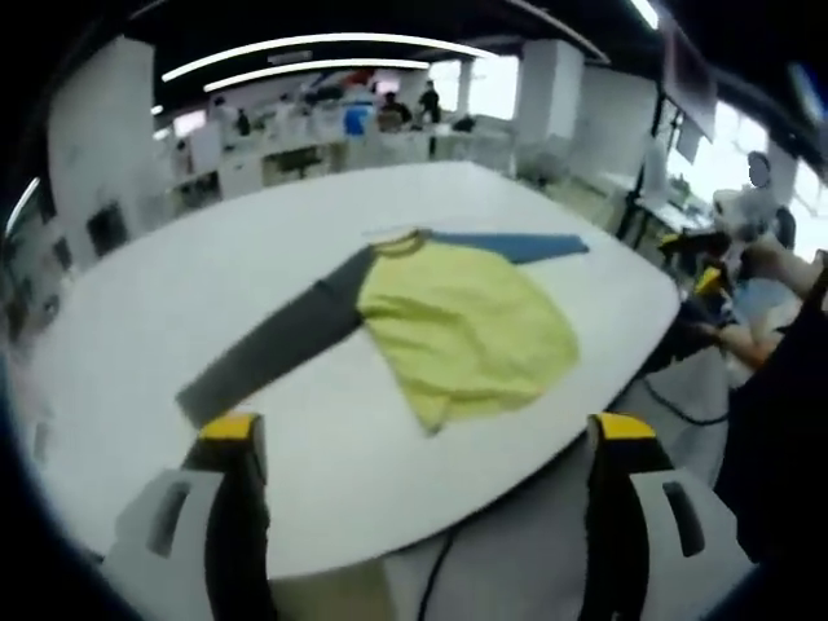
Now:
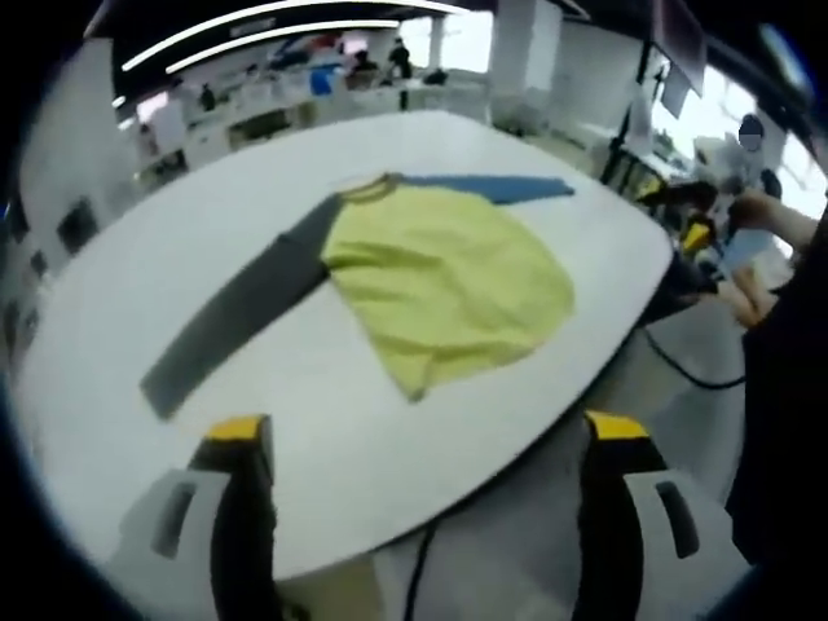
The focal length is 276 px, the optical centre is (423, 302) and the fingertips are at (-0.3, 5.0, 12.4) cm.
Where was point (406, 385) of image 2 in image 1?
[426, 420]
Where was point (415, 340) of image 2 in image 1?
[436, 385]
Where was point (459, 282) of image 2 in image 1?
[477, 336]
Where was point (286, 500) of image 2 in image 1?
[298, 508]
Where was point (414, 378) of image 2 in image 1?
[433, 415]
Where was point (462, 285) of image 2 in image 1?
[479, 339]
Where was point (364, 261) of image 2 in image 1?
[394, 313]
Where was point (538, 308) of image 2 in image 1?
[545, 361]
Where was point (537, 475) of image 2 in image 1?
[542, 499]
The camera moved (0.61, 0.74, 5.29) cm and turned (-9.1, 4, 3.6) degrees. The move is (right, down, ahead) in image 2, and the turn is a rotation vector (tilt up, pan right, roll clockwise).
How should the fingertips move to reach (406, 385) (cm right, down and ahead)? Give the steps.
Match in image 1: (426, 420)
Lens distortion: too large to triangulate
Estimated depth ≈ 25.9 cm
Right of the camera ≈ -1.7 cm
Down from the camera ≈ 8.0 cm
From the fingertips = (right, down, depth) - fingertips = (-1.7, 8.0, 25.9) - (-0.3, 5.0, 12.4) = (-1.4, 3.0, 13.5) cm
Between the fingers? no
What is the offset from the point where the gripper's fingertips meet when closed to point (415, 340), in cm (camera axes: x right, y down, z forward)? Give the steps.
Match in image 1: (436, 385)
Lens distortion: small
With the camera's turn undone = (436, 385) rotated by (9.1, -4, -3.6) degrees = (420, 339)
Parallax in x = 420 - 415 = 5 px, too small to triangulate
Estimated depth ≈ 28.8 cm
Right of the camera = (x - centre x) · depth / focal length = (415 - 423) · 28.8 / 276 = -0.8 cm
Down from the camera = (y - centre y) · depth / focal length = (340 - 302) · 28.8 / 276 = 4.0 cm
From the fingertips = (right, down, depth) - fingertips = (-0.8, 4.0, 28.8) - (-0.3, 5.0, 12.4) = (-0.5, -1.0, 16.4) cm
Between the fingers? no
